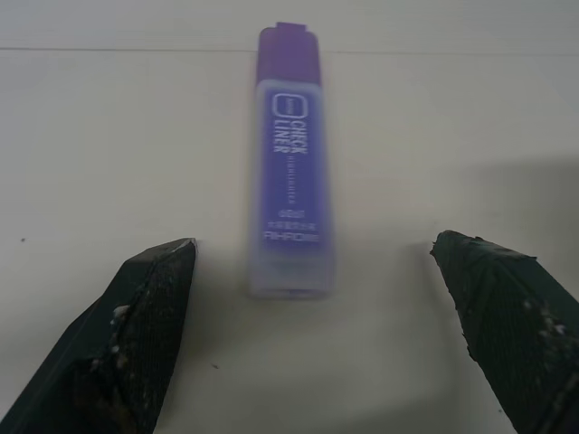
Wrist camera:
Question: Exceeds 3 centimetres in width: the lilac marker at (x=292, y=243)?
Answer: no

